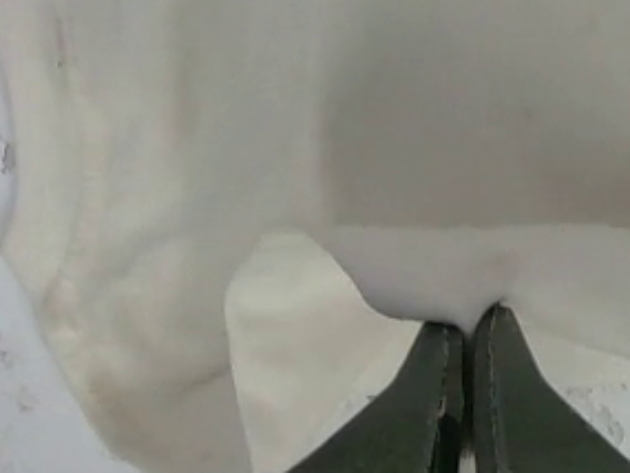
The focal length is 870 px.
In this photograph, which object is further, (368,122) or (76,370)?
(76,370)

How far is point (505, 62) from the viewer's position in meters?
0.280

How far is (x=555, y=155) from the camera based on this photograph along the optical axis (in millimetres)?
292

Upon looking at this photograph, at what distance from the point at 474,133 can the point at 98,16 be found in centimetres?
12.5

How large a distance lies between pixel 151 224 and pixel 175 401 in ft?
0.250

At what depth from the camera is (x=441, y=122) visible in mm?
292

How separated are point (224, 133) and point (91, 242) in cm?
6.3

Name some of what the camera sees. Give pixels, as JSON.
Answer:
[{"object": "pinched fabric", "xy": [469, 277]}]

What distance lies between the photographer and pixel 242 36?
283 mm

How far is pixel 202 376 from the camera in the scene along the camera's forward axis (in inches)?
13.61

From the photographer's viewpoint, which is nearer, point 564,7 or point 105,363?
point 564,7

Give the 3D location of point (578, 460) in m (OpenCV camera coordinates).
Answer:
(0.025, 0.021, 0.079)

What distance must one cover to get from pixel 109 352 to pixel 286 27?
142 mm

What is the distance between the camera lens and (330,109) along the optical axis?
0.963 ft

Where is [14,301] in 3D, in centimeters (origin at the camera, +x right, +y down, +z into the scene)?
(-10.6, 2.3, 33.7)

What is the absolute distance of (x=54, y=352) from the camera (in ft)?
1.131

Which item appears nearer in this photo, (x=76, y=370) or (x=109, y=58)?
(x=109, y=58)

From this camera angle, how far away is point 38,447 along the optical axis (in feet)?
1.201
